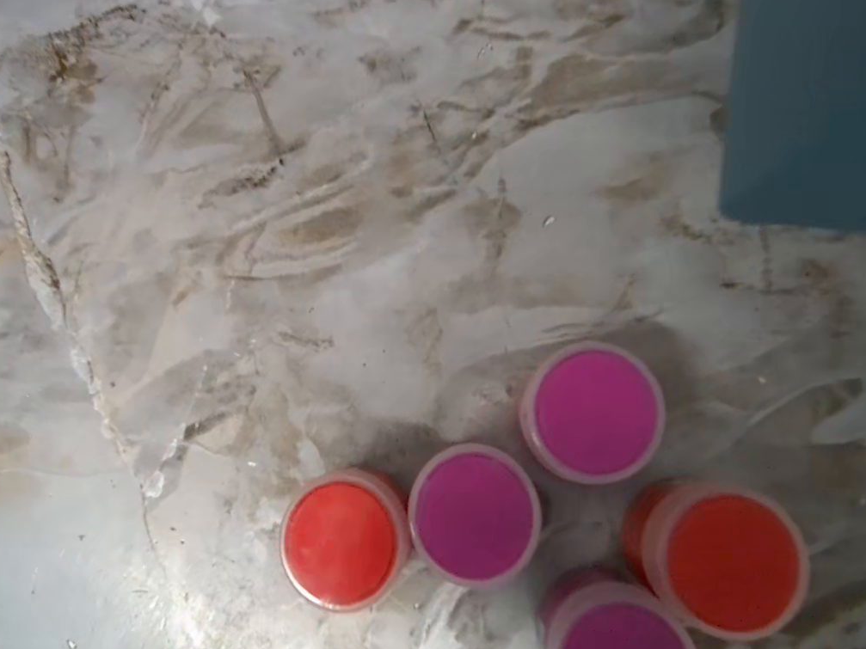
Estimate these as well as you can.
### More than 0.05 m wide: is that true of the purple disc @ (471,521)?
No.

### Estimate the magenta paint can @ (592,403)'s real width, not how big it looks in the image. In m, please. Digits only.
0.034

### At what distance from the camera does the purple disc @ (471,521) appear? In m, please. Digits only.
0.146

